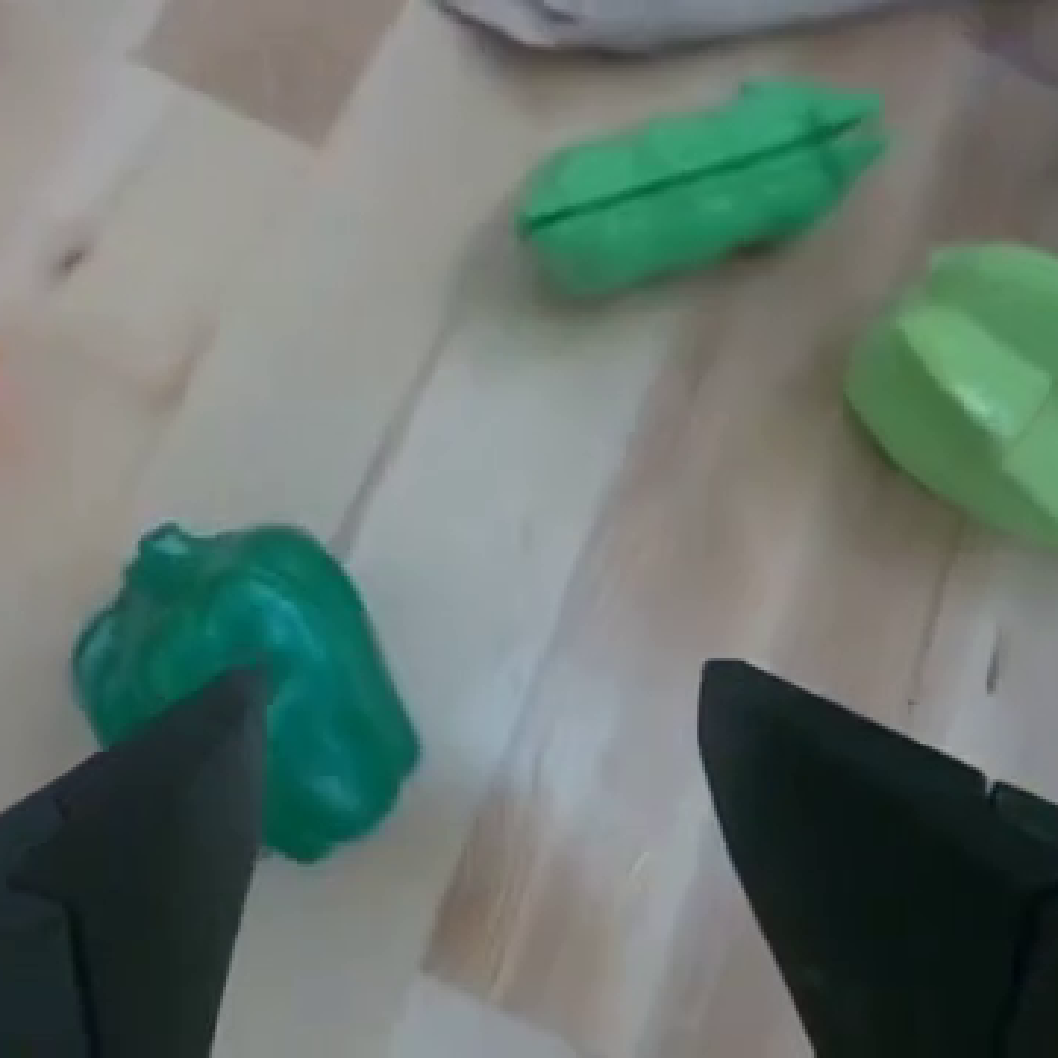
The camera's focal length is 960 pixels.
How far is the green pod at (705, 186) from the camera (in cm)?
19.7
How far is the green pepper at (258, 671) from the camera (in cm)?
15.3
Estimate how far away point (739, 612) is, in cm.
20.0
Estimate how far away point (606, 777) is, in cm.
18.8
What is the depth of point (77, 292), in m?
0.20
